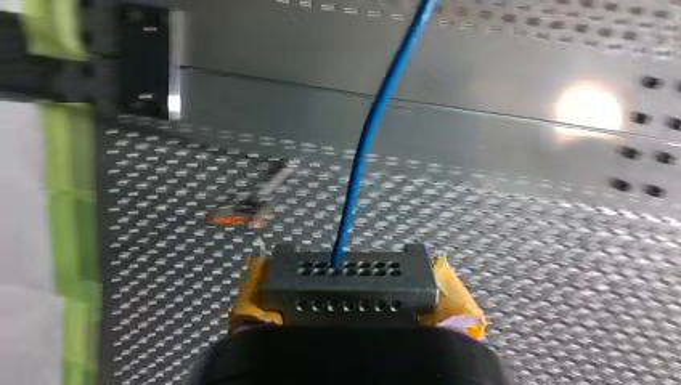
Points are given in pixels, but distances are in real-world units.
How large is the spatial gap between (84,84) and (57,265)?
201 millimetres

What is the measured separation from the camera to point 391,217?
18.50 inches

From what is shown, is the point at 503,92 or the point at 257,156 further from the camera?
the point at 257,156

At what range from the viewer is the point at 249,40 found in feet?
1.426

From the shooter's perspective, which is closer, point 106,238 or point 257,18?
point 257,18

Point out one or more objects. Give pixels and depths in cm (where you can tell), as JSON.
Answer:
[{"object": "dark grey connector", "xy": [349, 278]}, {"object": "small orange-tipped clip", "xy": [240, 214], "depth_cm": 32.0}]

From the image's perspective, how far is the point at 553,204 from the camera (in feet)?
1.476

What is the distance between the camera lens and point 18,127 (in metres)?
0.483

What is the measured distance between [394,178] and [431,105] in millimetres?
76

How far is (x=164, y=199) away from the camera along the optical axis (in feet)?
1.603

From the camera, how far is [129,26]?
438mm

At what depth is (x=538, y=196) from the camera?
449 millimetres

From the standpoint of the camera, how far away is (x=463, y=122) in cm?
43.7

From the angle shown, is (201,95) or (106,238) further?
(106,238)

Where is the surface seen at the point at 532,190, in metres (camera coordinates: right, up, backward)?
(0.175, 0.015, -0.448)

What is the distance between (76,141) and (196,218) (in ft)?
0.455

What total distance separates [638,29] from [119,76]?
0.457m

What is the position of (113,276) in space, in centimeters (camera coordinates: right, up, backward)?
(-24.6, -7.6, -52.1)
